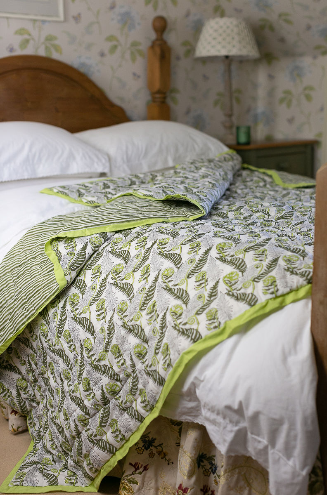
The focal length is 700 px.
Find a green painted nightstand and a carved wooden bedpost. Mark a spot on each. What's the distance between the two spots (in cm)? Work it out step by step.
Green painted nightstand: at (280, 155), depth: about 310.7 cm
Carved wooden bedpost: at (158, 72), depth: about 294.7 cm
Gap in the image plane: about 63.1 cm
Depth gap = 310.7 - 294.7 = 16.0 cm
Straight-line distance = sqrt(gap in the image plane^2 + depth gap^2) = sqrt(63.1^2 + 16.0^2) = 65.1 cm
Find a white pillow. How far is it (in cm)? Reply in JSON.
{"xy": [150, 145], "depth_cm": 258.8}
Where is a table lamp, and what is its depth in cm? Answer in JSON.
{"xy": [227, 48], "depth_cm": 293.2}
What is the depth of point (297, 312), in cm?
164.4
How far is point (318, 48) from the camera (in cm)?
317.6
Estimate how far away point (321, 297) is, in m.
1.62
